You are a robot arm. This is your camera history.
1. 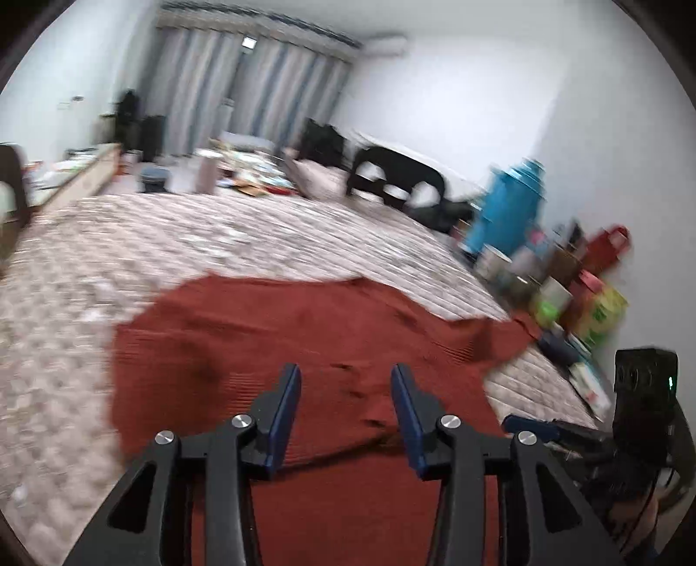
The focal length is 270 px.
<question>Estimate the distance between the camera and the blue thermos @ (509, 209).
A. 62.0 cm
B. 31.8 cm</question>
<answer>A. 62.0 cm</answer>
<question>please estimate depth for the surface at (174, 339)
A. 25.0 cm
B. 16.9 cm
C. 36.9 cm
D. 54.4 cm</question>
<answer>B. 16.9 cm</answer>
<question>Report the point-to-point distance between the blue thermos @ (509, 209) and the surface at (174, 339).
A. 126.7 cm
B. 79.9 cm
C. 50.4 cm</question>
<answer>B. 79.9 cm</answer>
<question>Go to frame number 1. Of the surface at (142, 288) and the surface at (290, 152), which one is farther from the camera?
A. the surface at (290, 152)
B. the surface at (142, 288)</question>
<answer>A. the surface at (290, 152)</answer>
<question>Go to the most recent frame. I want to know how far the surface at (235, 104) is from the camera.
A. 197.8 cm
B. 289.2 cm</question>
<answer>B. 289.2 cm</answer>
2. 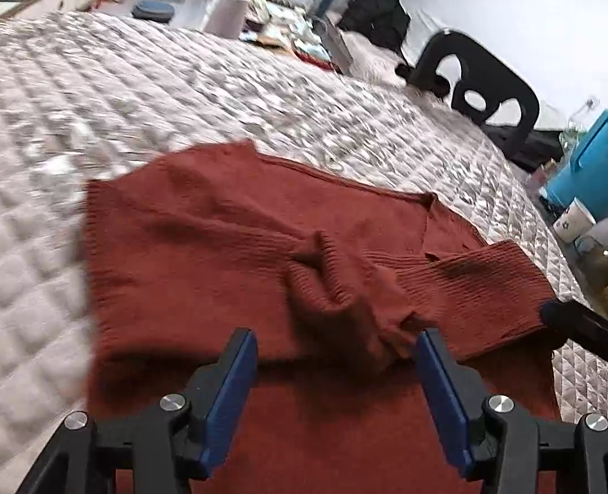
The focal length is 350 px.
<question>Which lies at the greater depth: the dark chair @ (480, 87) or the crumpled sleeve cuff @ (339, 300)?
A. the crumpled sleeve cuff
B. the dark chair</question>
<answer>B. the dark chair</answer>
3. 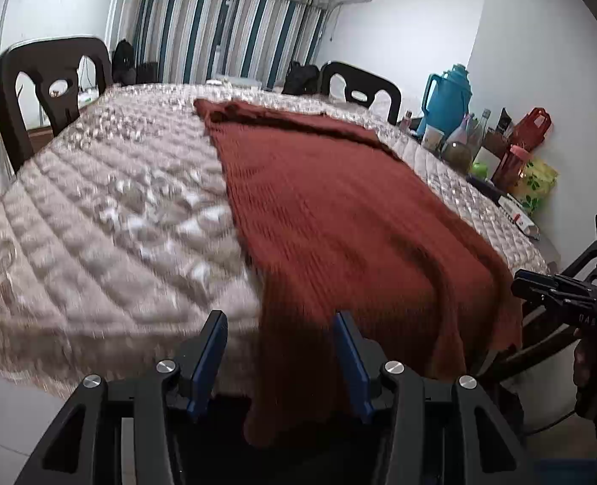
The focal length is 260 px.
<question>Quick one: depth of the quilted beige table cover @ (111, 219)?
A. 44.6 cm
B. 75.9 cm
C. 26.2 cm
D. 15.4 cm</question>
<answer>D. 15.4 cm</answer>
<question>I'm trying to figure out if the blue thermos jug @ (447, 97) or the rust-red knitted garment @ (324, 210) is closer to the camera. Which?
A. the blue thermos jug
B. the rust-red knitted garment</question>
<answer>B. the rust-red knitted garment</answer>
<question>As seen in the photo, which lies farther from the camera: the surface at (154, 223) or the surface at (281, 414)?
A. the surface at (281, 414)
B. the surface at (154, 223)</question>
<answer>B. the surface at (154, 223)</answer>
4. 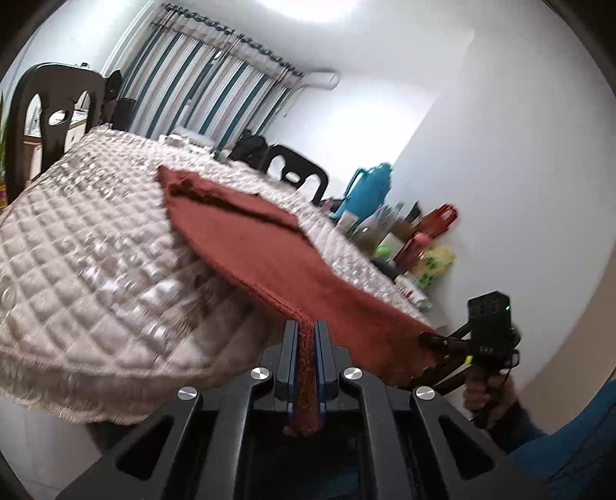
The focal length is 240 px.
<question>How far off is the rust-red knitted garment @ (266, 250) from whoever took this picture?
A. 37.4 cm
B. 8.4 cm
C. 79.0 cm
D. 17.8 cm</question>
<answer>A. 37.4 cm</answer>
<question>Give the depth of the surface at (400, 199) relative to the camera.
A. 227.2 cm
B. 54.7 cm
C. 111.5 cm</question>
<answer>C. 111.5 cm</answer>
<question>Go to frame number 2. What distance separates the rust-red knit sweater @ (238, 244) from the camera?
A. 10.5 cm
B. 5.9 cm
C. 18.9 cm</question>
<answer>C. 18.9 cm</answer>
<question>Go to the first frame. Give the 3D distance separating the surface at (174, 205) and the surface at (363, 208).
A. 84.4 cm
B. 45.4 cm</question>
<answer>B. 45.4 cm</answer>
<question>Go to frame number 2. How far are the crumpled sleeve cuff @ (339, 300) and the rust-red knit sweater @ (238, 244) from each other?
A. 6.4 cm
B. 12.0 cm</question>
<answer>A. 6.4 cm</answer>
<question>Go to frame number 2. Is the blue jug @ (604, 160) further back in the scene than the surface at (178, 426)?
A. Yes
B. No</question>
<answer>A. Yes</answer>
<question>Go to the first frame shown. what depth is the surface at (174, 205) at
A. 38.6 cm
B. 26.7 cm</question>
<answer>A. 38.6 cm</answer>
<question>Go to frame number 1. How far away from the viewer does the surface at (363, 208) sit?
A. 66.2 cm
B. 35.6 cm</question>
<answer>A. 66.2 cm</answer>
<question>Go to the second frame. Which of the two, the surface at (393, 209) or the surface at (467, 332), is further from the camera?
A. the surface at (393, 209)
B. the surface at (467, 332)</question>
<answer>A. the surface at (393, 209)</answer>
